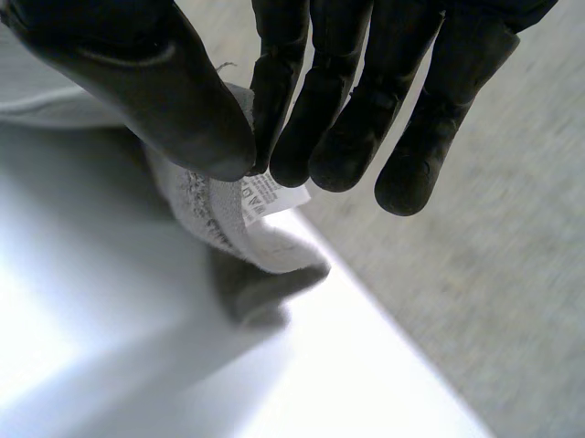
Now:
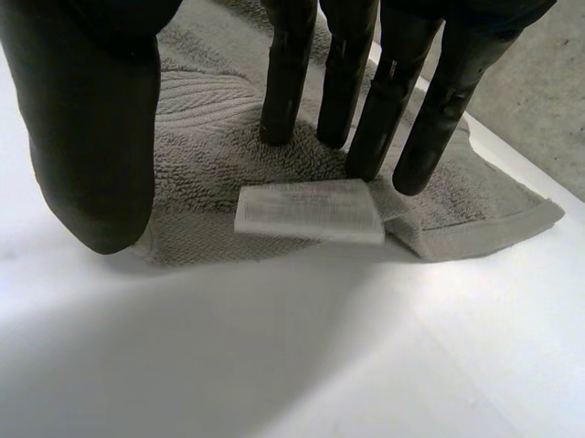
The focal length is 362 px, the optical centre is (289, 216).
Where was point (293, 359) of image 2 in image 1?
out of view
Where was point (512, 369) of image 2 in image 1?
out of view
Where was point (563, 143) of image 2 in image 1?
[332, 215]
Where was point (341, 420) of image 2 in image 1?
out of view
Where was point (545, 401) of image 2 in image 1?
out of view
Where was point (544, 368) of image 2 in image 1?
out of view
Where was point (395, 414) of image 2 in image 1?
out of view
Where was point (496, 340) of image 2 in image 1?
out of view
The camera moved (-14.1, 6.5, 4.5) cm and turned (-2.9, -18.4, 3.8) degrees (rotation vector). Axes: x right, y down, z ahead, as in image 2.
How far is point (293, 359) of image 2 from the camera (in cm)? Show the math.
In image 1: out of view, so can't triangulate
Estimated depth ≈ 11.1 cm
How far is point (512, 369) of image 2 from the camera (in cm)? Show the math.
In image 1: out of view, so can't triangulate
Estimated depth ≈ 15.5 cm
